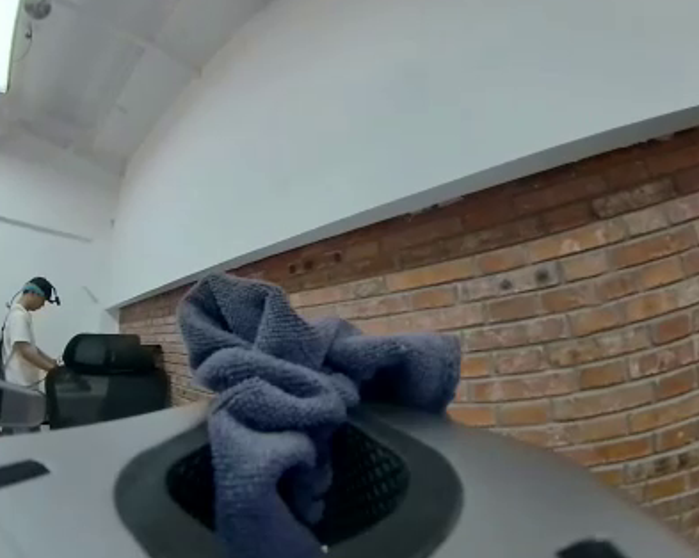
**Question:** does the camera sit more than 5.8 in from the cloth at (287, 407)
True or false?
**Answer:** False.

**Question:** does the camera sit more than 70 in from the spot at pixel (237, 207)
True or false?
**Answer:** False.

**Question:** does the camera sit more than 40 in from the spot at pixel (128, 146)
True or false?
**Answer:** True.

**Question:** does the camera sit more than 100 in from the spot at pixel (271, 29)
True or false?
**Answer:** False.

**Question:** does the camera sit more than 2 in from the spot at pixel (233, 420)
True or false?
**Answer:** True.

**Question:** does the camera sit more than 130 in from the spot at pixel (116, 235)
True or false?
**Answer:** False.

